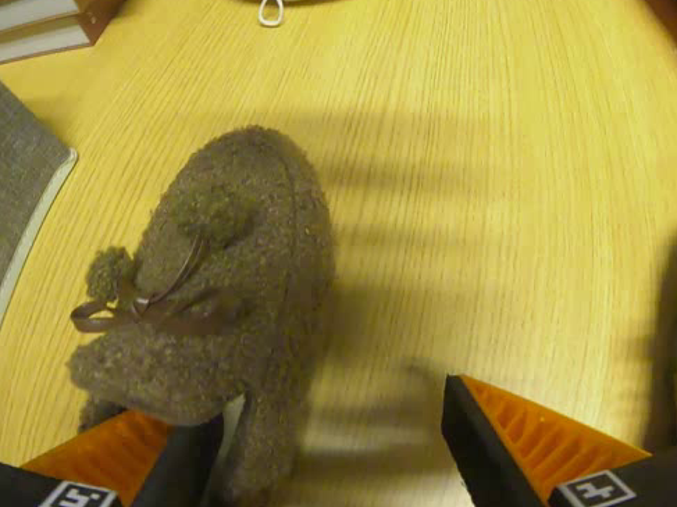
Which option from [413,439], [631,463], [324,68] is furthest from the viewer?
[324,68]

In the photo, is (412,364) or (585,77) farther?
(585,77)

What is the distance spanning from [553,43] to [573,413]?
0.27m

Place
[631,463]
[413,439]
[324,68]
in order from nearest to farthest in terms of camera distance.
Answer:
[631,463] < [413,439] < [324,68]

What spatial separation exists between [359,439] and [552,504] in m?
0.12

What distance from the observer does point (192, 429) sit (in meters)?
0.11

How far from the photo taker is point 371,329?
0.20 meters

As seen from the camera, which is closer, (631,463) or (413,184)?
(631,463)

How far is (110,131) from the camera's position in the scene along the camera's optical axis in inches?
10.71

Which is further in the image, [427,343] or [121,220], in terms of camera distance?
[121,220]

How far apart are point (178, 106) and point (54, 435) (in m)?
0.24

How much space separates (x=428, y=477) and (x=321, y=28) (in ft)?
1.06

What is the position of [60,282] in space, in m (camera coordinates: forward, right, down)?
(0.231, -0.161, 0.024)

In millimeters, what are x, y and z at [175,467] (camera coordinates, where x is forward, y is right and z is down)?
(95, -39, 61)

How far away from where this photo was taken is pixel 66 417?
19.8 centimetres

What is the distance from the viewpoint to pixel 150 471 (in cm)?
9.0

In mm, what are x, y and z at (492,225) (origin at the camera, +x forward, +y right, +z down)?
(217, 76, -15)

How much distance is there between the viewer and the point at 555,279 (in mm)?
202

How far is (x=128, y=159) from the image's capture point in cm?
26.0

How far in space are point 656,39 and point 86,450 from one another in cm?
44.2

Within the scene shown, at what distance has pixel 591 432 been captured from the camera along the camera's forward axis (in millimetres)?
101

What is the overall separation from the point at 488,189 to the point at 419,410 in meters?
0.13

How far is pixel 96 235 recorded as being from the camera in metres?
0.24
